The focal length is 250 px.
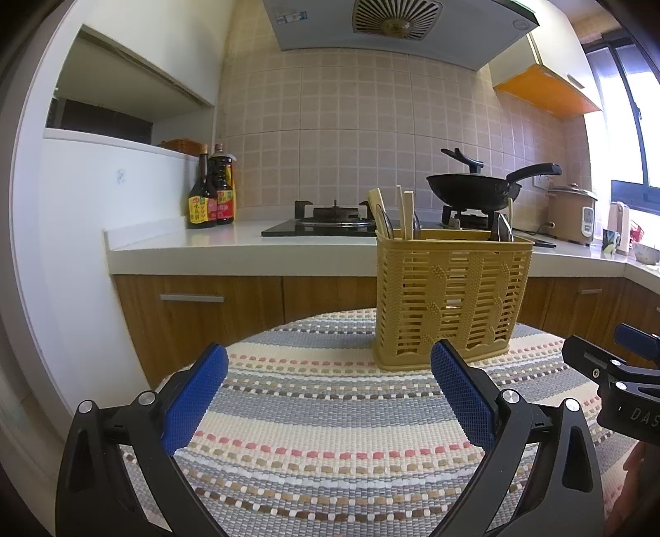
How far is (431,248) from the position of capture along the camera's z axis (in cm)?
21.6

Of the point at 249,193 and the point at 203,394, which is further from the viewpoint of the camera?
the point at 249,193

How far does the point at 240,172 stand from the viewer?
0.90 meters

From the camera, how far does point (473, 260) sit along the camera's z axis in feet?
0.72

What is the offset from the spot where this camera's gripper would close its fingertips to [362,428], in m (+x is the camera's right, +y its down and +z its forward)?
(0.028, 0.098, 0.057)

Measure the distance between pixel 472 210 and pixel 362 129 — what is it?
0.51 m

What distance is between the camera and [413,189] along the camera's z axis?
36.03 inches

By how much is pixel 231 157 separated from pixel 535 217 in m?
1.39

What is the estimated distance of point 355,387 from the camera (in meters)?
0.24

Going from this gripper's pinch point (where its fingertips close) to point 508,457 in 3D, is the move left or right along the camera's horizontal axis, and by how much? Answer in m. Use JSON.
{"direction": "right", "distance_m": 0.045}

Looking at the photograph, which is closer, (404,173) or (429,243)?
(429,243)

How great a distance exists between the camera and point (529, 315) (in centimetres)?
43.5

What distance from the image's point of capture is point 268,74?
78.0 cm

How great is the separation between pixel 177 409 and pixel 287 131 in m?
0.99

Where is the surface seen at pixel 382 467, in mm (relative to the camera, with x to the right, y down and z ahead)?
(39, 145, 147)

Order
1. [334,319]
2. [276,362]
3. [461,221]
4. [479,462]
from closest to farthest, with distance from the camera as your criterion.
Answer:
[479,462], [276,362], [334,319], [461,221]

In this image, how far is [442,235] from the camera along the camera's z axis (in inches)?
11.12

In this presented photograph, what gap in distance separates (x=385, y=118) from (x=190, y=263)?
0.87m

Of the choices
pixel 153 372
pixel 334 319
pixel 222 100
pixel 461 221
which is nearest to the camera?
pixel 334 319

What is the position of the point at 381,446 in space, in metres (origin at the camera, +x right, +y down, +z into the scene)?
(0.042, 0.139, 0.168)

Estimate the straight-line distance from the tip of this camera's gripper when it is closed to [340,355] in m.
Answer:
0.18

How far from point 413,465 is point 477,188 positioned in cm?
64.0

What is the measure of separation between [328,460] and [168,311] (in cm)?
42.1

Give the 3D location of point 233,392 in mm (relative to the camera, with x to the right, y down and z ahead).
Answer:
(-100, 122, 227)

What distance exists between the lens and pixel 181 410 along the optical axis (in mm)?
65

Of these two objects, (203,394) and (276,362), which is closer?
(203,394)

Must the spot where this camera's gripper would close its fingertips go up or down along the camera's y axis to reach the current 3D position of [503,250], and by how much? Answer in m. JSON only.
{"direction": "up", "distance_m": 0.059}
